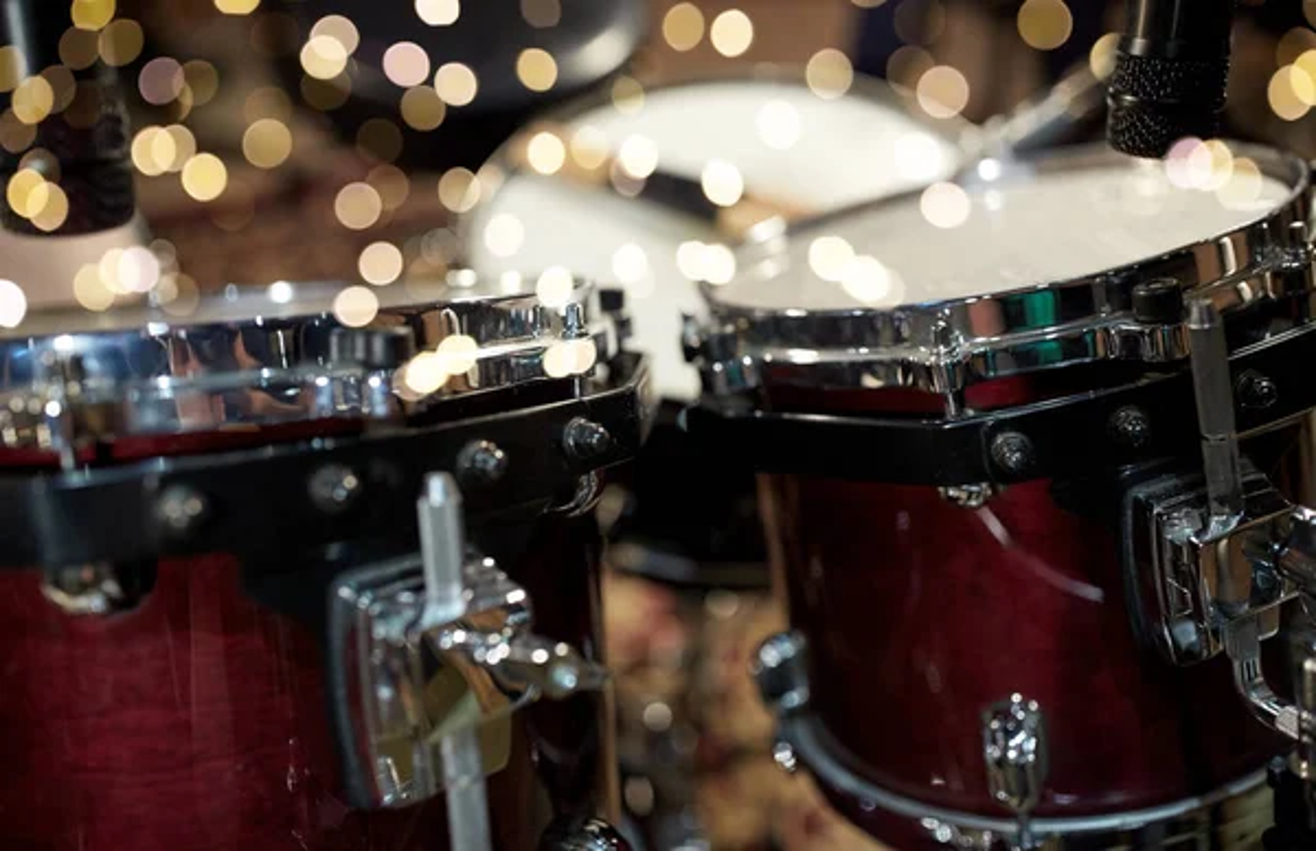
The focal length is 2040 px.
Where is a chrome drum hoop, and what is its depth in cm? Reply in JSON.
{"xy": [1007, 325], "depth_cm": 82.2}
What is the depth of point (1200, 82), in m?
0.812
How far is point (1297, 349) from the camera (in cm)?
84.0
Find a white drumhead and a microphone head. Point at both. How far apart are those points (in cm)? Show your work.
White drumhead: at (1001, 235), depth: about 96.3 cm
Microphone head: at (1163, 101), depth: about 81.4 cm
Difference across the image: about 5.6 cm
Depth difference = 96.3 - 81.4 = 14.9 cm
Total distance = sqrt(difference across the image^2 + depth difference^2) = sqrt(5.6^2 + 14.9^2) = 15.9 cm
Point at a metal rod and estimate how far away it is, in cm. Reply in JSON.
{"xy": [1216, 413], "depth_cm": 78.1}
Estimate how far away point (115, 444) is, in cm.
73.0
